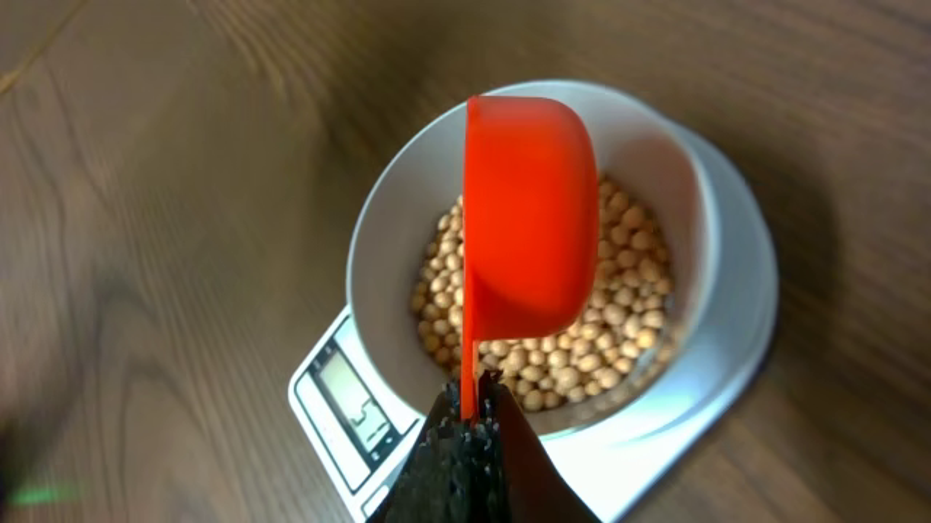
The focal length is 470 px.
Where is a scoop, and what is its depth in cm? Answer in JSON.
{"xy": [528, 173], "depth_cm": 10.1}
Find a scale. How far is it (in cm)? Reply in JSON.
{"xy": [360, 423], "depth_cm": 22.3}
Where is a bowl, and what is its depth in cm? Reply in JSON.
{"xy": [645, 159], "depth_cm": 15.3}
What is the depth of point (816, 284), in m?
0.182
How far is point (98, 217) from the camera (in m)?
0.428
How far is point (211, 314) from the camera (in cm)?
31.9
